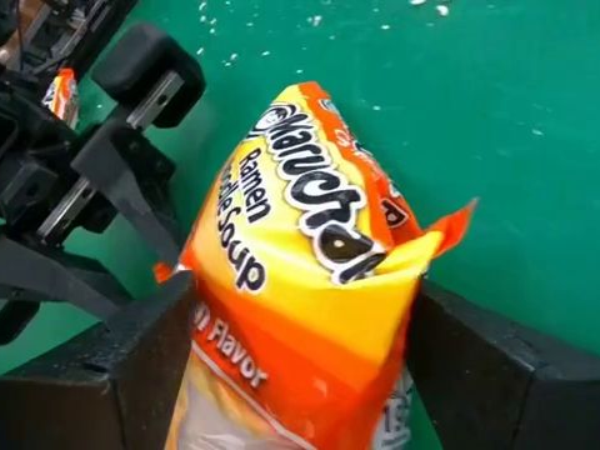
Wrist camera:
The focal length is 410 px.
[request] Fingertips to the packet seen at <304, 251>, what's the distance in inches? Number only.
[reply] 0.9
